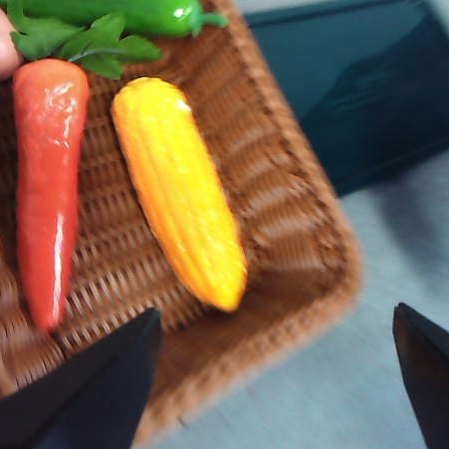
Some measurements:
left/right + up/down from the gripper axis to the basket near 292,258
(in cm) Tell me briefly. Shift 0.8cm right and 6.0cm down.
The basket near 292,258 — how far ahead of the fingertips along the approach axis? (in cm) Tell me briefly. 15.4cm in the pointing direction.
